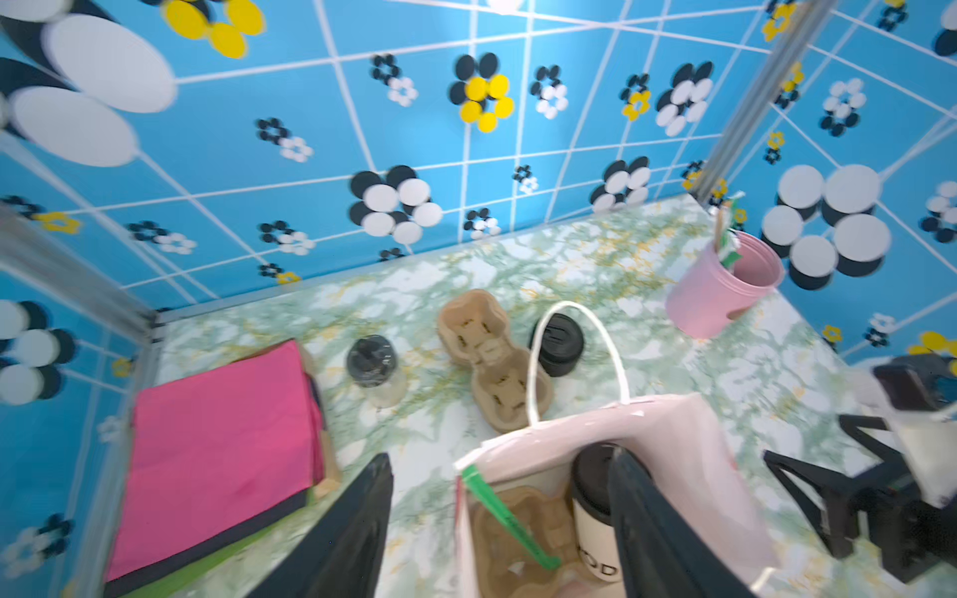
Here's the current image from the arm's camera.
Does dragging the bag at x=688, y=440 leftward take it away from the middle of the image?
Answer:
No.
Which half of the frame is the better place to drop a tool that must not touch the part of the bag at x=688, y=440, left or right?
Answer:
Left.
